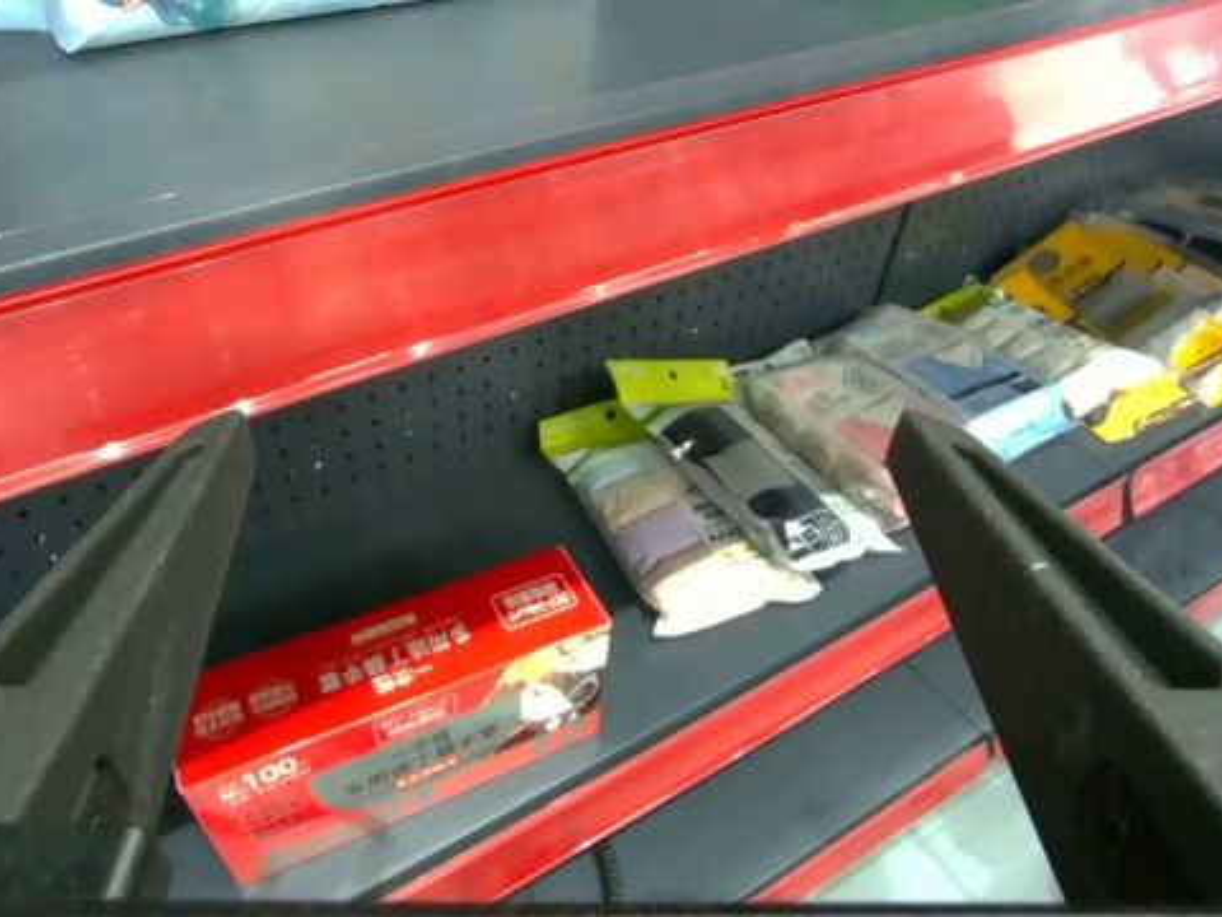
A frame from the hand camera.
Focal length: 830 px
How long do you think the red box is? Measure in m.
approximately 0.243 m
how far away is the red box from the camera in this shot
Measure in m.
approximately 0.446 m
